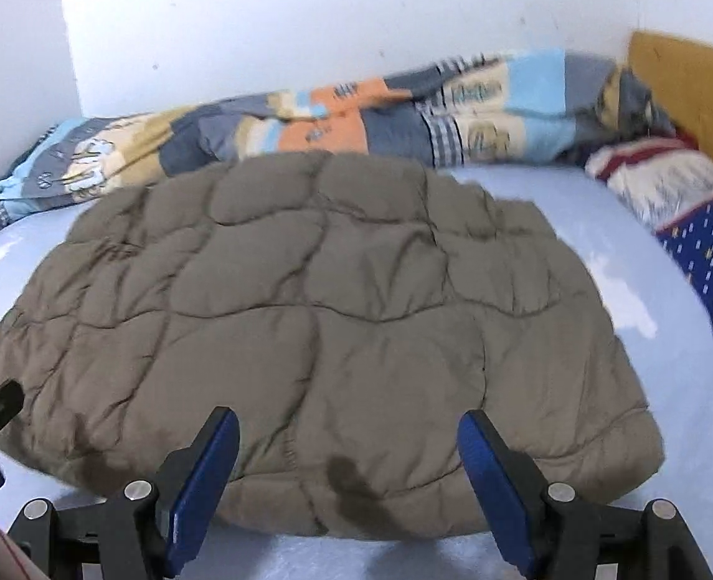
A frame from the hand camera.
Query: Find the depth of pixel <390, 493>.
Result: 16.4 cm
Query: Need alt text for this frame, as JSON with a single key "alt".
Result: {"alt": "Open two-finger gripper in front of a brown quilted item spread on a pale blue sheet, with a patchwork blanket behind it"}
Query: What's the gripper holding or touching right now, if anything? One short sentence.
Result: The gripper looks open and isn't holding anything.
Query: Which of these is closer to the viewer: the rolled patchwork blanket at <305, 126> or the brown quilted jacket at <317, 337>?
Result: The brown quilted jacket
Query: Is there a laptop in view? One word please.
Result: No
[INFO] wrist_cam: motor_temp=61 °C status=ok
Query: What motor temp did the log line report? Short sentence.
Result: The log reported a motor temperature of 61 °C.
